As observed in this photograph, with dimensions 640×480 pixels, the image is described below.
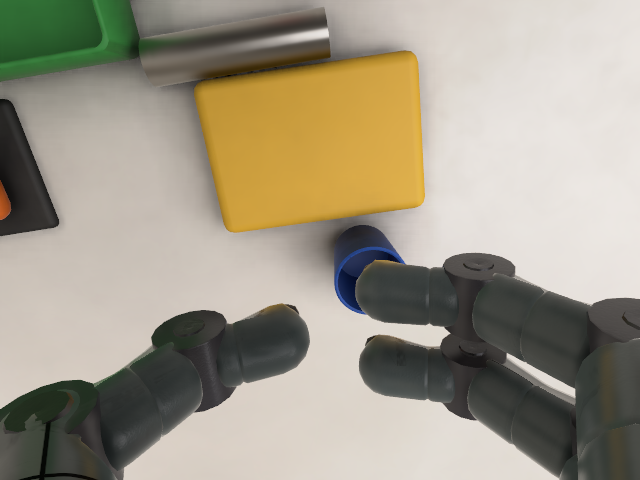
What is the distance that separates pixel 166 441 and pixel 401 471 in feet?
0.73

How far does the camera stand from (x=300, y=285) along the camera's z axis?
12.58 inches

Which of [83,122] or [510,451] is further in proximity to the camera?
[510,451]

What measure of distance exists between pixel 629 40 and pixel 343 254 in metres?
0.23

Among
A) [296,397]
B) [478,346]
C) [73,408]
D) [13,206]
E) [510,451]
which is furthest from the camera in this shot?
[510,451]

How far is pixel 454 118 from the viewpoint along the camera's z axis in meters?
0.28

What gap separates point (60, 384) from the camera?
8.4cm

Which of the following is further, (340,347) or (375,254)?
(340,347)

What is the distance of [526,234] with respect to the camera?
0.31 m

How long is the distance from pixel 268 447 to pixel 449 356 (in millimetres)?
328

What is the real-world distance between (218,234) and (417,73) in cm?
17.5

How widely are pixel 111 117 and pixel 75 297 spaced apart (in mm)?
144

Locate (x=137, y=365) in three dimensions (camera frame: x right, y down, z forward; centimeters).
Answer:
(-3.9, 2.7, 8.8)

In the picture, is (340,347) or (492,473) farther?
(492,473)

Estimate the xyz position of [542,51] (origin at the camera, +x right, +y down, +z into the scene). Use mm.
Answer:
(146, -123, 266)

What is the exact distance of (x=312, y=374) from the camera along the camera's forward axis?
34.9cm

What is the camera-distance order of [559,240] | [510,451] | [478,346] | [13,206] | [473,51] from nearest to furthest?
[478,346], [473,51], [13,206], [559,240], [510,451]

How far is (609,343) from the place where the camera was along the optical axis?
0.07 m

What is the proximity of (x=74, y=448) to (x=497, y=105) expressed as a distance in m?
0.29

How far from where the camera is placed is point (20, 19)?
249mm

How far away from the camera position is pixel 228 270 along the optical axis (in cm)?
31.4

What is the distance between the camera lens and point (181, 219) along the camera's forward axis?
0.980ft

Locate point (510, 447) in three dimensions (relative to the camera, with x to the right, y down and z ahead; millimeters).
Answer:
(179, 195, 383)
